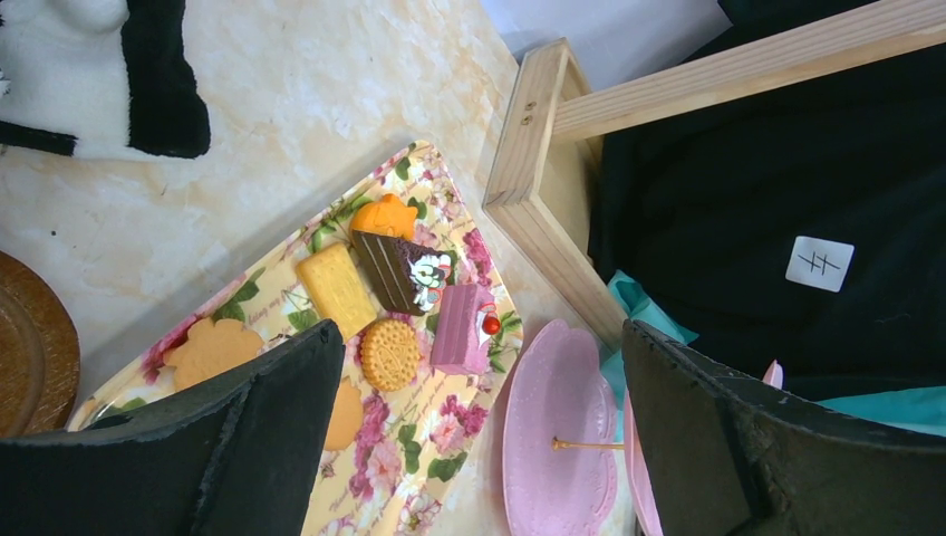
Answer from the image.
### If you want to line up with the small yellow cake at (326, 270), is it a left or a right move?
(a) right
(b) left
b

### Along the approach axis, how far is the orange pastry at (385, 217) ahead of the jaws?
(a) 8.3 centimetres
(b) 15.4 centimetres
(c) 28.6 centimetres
b

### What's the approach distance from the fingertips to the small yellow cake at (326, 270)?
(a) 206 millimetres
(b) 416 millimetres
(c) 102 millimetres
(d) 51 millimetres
c

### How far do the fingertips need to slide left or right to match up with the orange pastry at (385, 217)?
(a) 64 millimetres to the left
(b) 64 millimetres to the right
a

